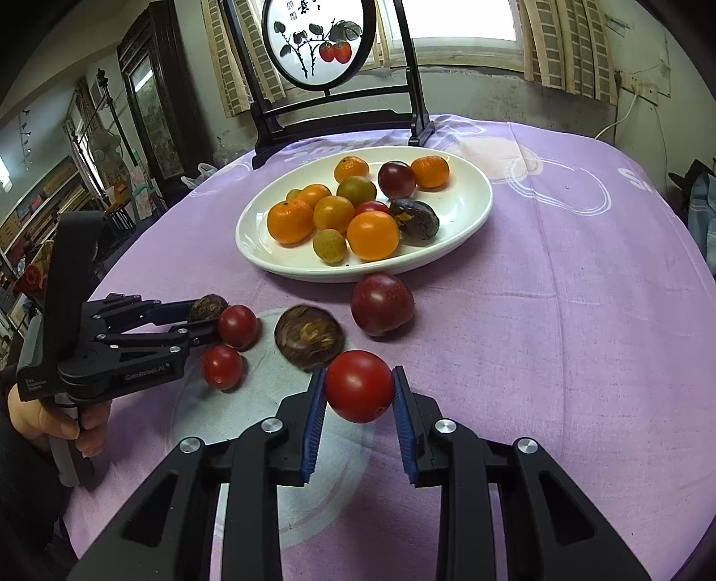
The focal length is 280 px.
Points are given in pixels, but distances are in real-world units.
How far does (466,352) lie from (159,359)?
0.603 feet

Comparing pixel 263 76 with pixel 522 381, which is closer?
pixel 522 381

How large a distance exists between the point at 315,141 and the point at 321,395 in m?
0.562

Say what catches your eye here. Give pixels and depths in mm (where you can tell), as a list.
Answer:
- red tomato [358, 386]: 102 mm
- round painted screen [320, 43]

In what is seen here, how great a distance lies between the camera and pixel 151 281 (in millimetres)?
296

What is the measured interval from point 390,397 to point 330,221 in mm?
168

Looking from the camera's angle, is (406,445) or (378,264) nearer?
(406,445)

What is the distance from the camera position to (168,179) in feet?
4.441

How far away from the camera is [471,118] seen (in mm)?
813

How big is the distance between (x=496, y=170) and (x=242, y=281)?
32.7 centimetres

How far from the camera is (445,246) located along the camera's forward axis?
17.1 cm

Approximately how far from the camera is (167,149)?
1170 mm

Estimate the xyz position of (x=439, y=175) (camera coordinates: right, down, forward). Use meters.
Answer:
(0.085, -0.137, 0.260)

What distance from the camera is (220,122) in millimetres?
1191

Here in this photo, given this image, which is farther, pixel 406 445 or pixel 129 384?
pixel 129 384

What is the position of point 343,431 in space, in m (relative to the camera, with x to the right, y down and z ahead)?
(-0.009, 0.070, 0.142)

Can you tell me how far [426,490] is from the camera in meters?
0.111

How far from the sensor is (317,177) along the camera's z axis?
0.334 metres
